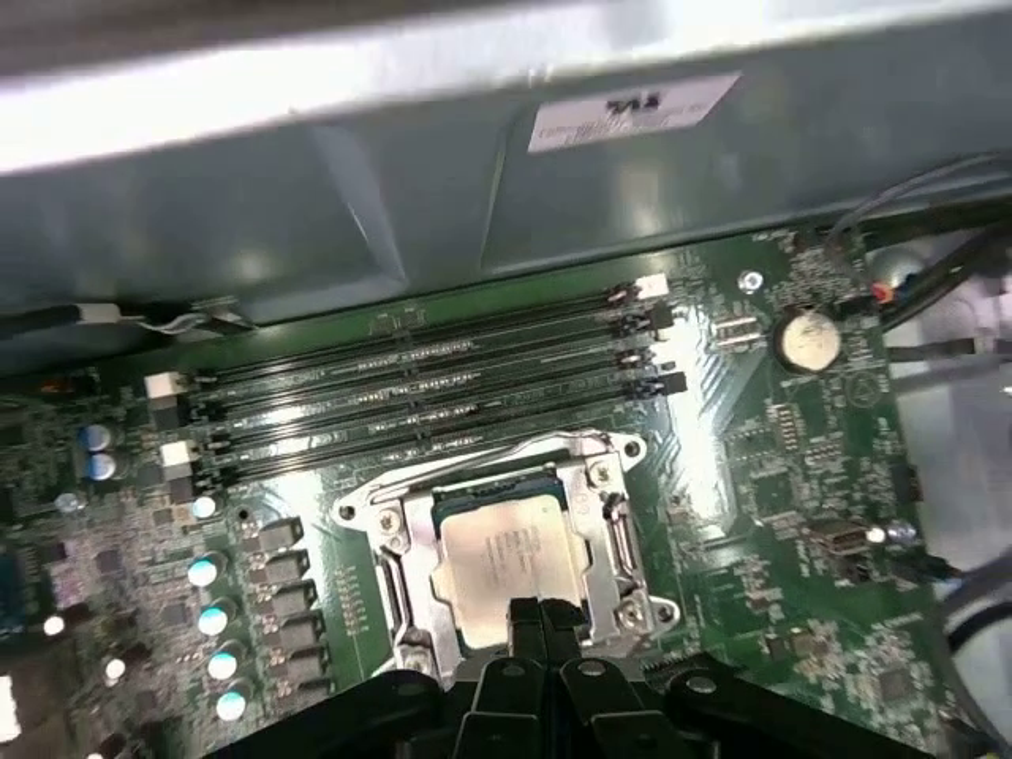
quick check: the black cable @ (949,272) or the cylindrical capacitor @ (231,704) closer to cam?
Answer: Between the black cable @ (949,272) and the cylindrical capacitor @ (231,704), the one that comes first in depth is the cylindrical capacitor.
